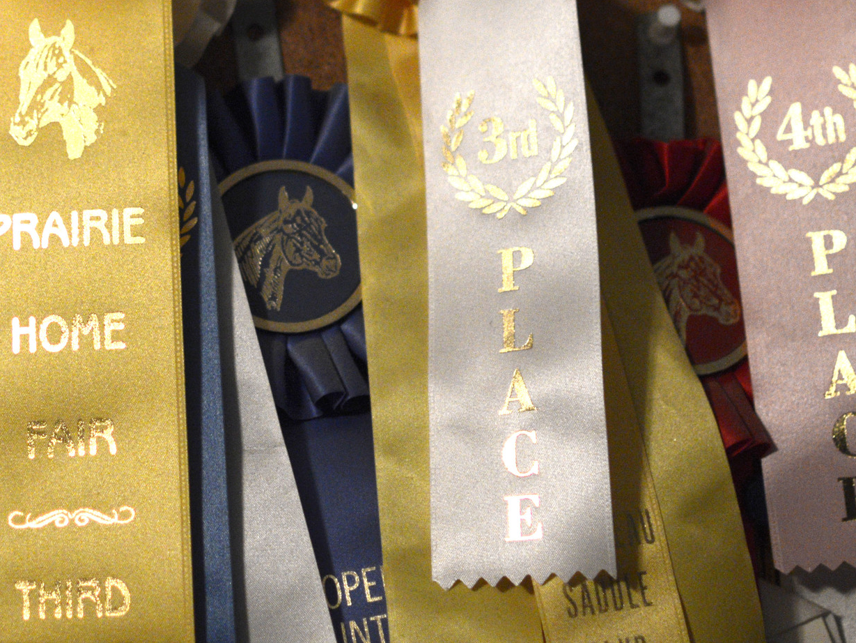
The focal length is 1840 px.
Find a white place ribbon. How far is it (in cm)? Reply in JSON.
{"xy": [513, 268], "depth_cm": 42.0}
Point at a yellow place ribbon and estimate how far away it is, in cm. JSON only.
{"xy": [66, 321], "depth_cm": 40.9}
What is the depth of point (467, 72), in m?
0.43
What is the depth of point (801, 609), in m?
0.44
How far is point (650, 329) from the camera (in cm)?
44.0
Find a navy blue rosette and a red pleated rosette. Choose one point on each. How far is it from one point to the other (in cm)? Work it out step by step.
Navy blue rosette: at (296, 237), depth ~ 44.7 cm
Red pleated rosette: at (698, 277), depth ~ 45.9 cm
Difference across the image ~ 10.1 cm
Depth difference = 45.9 - 44.7 = 1.2 cm
Straight-line distance = sqrt(difference across the image**2 + depth difference**2) = sqrt(10.1**2 + 1.2**2) = 10.2 cm
